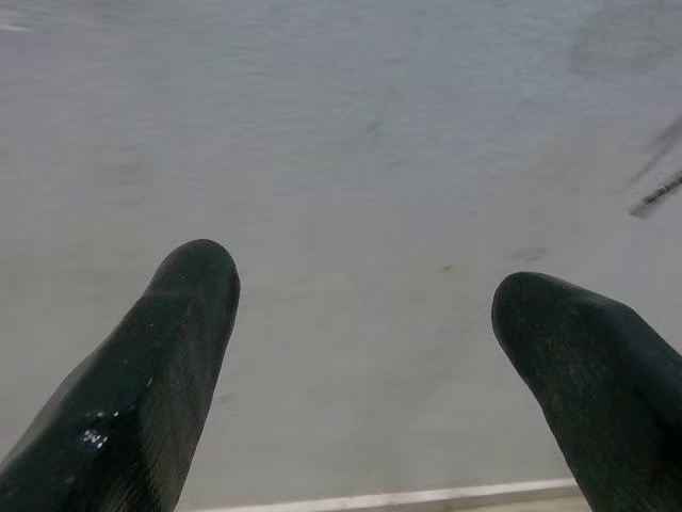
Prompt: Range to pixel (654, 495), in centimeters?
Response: 6.1 cm

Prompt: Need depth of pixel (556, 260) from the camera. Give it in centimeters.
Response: 36.9 cm

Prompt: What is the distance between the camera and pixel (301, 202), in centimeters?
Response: 28.7 cm

